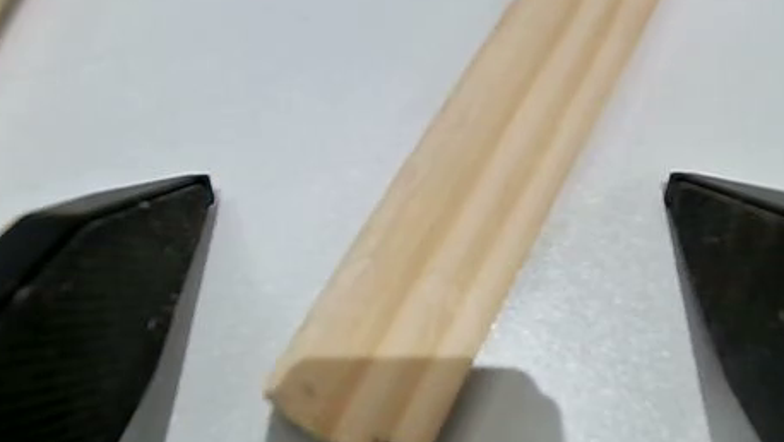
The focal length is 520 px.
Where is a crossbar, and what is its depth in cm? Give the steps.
Position in the image: (526, 91)
Edge pixels: (437, 113), (566, 179)
Size in pixels = √((566 - 437)² + (179 - 113)²) = 145 px
Physical size ≈ 2.7 cm
Depth = focal length × physical size / size in pixels = 520 × 2.7 / 145 = 9.7 cm
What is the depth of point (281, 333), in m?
0.094
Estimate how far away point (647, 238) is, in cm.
10.1
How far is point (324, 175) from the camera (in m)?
0.106
